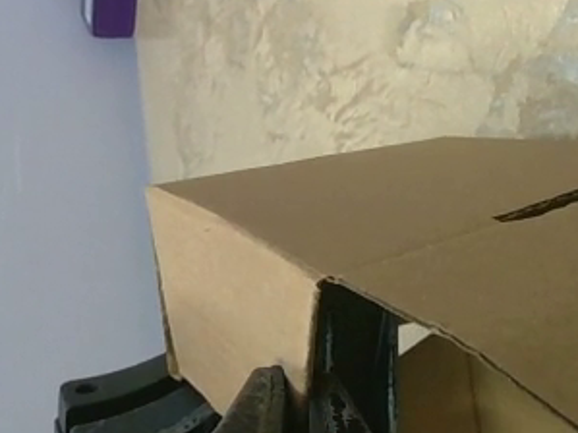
1. Report the depth value at the spot at 165,64.
0.655 m
2. What's the distance to the spot at 493,58 from the camera position?
0.268 m
3. In this image, is the spot at 416,403 over 0.096 m away from the camera? Reply YES or NO.
YES
4. Which object has the greater depth, the spot at 18,279 or the spot at 387,122?
the spot at 18,279
5. Distance of the spot at 132,4 from the lens?
0.724 m
6. What is the depth value of the spot at 265,225?
0.149 m
7. Please compute the straight-line distance between the spot at 387,122 and the spot at 265,225.
0.196 m
